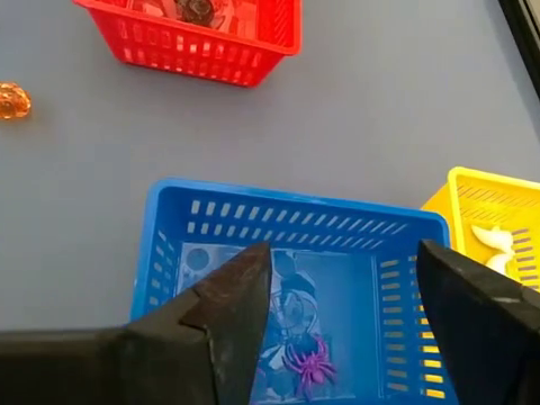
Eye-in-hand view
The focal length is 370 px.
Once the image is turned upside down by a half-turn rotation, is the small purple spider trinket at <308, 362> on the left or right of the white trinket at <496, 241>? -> Right
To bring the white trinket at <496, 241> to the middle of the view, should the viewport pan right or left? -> Right
